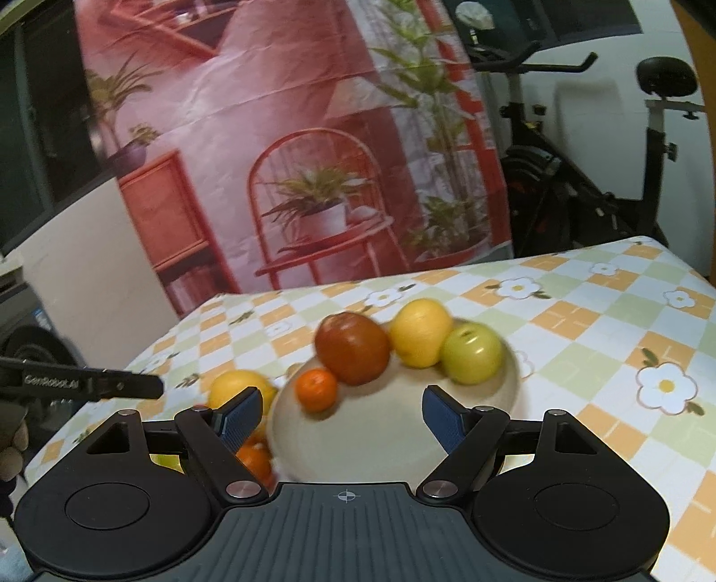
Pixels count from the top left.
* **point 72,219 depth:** 93 centimetres
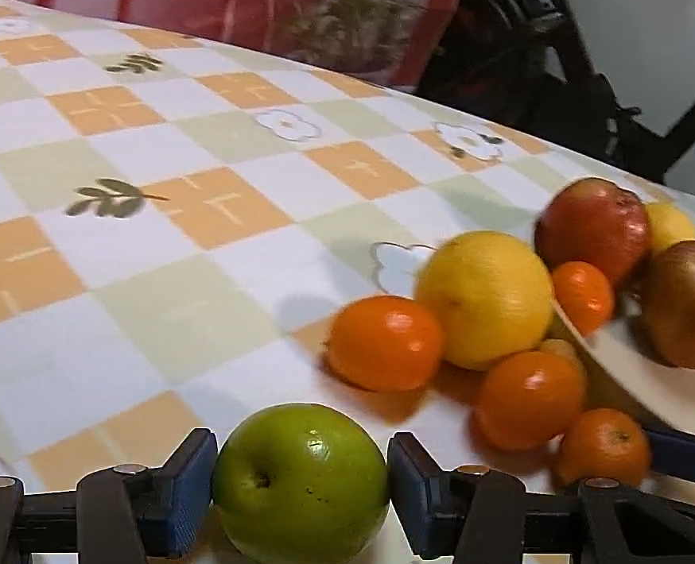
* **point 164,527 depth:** 10 centimetres
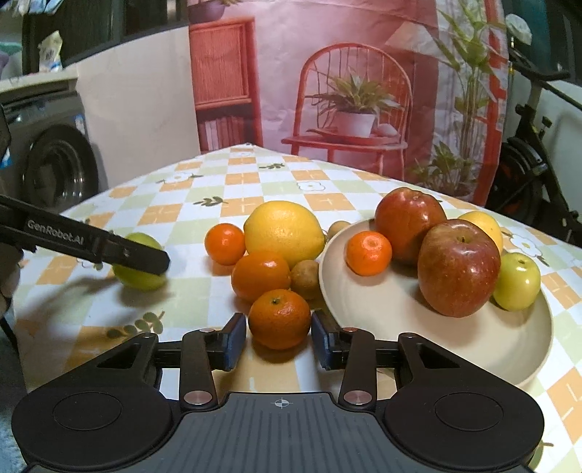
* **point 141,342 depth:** 8 centimetres
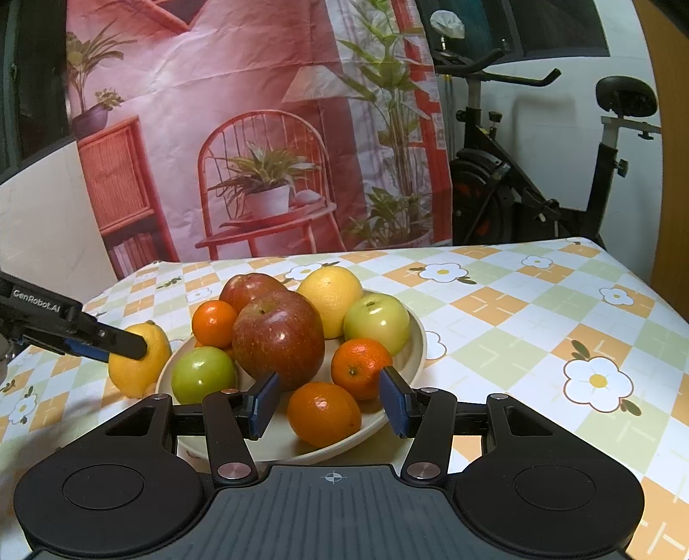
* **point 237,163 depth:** 84 centimetres
